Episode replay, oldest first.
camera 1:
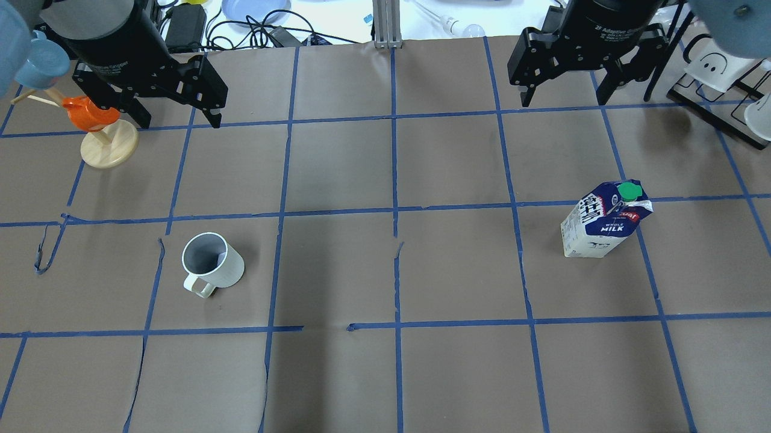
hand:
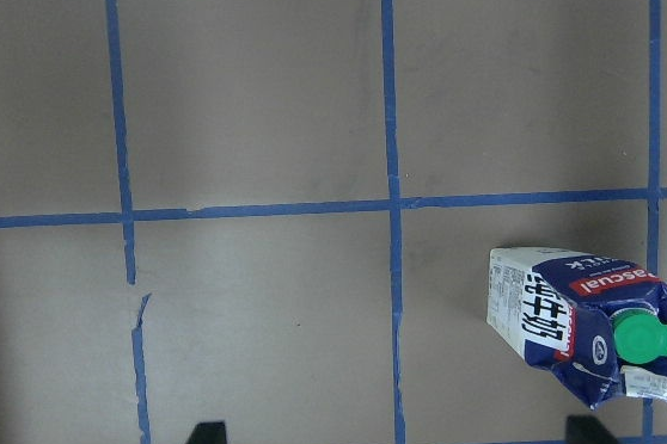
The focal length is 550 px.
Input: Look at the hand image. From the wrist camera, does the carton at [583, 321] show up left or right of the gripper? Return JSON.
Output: {"value": "right"}
